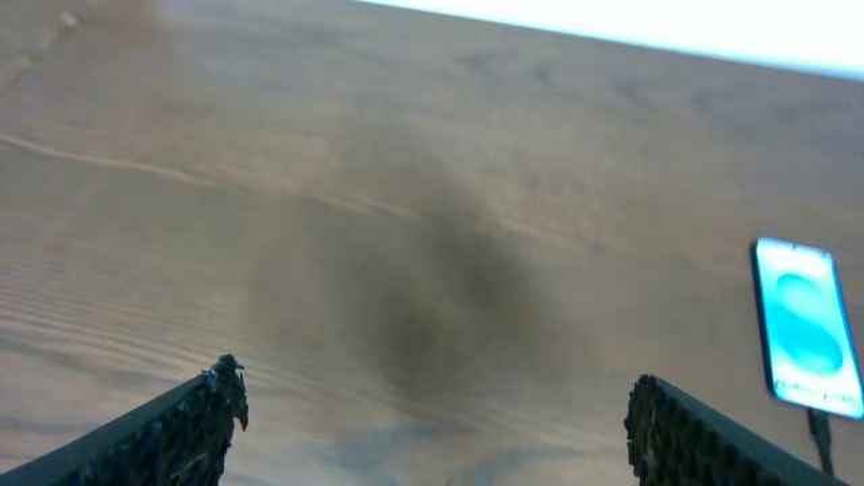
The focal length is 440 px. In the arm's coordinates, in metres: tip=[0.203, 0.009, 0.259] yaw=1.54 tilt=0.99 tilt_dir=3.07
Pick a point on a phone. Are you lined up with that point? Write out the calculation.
Phone: pixel (807, 351)
Spot straight below the gripper: (410, 471)
Error right in the picture ≈ 0.345 m
Error up in the picture ≈ 0.094 m
Picture right, in the arm's axes = (cos(yaw), sin(yaw)) = (cos(1.54), sin(1.54)) = (0.031, 1.000)
Picture up, in the arm's axes = (-sin(yaw), cos(yaw)) = (-1.000, 0.031)
Move = error right · picture right + error up · picture up = 0.345 · (0.031, 1.000) + 0.094 · (-1.000, 0.031) = (-0.083, 0.348) m
Goal = tip + move = (0.203, 0.009) + (-0.083, 0.348) = (0.120, 0.357) m
Length of the move = √((-0.083)² + 0.348²) = 0.358 m
Lined up (within 0.02 m)? 0.358 ≥ 0.02, so no
